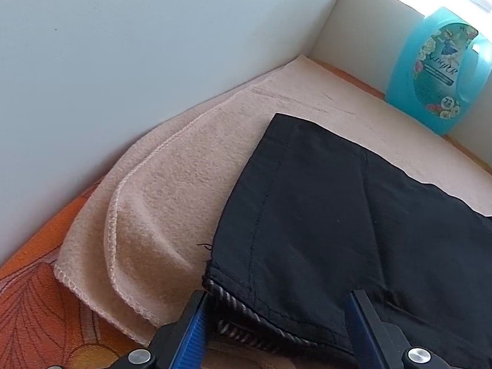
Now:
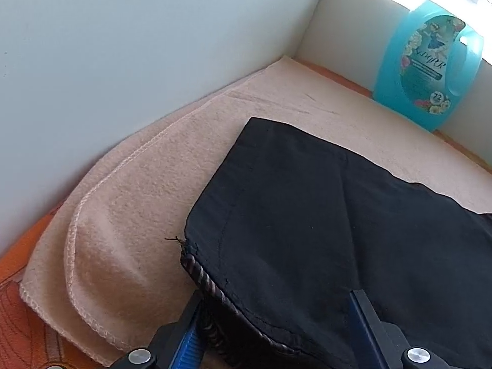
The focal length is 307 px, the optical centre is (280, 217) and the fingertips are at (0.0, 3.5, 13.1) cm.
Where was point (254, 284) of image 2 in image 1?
[283, 276]
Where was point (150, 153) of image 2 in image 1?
[181, 142]
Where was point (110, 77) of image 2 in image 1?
[148, 65]
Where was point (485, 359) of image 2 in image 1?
out of view
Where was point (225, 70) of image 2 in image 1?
[248, 67]
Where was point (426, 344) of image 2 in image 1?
[438, 339]
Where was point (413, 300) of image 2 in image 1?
[431, 295]
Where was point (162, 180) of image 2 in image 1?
[195, 169]
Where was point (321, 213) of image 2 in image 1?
[346, 207]
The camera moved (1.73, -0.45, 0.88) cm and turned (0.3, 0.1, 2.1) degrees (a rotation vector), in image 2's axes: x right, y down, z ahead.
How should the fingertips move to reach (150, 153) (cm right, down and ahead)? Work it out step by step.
Match in image 1: (181, 142)
Lens distortion: too large to triangulate
Depth by eye ≈ 18.8 cm
Right of the camera ≈ -8.6 cm
Down from the camera ≈ -4.3 cm
From the fingertips = (right, down, depth) − fingertips = (-8.6, -4.3, 18.8) − (0.0, 3.5, 13.1) = (-8.6, -7.8, 5.7) cm
Would closing now pinch that exact spot? no
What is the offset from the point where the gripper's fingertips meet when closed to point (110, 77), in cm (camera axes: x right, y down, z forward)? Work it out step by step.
Match in image 1: (148, 65)
Lens distortion: too large to triangulate
Depth by eye ≈ 14.5 cm
Right of the camera ≈ -9.8 cm
Down from the camera ≈ -8.2 cm
From the fingertips = (right, down, depth) − fingertips = (-9.8, -8.2, 14.5) − (0.0, 3.5, 13.1) = (-9.8, -11.7, 1.4) cm
Would closing now pinch that exact spot? no
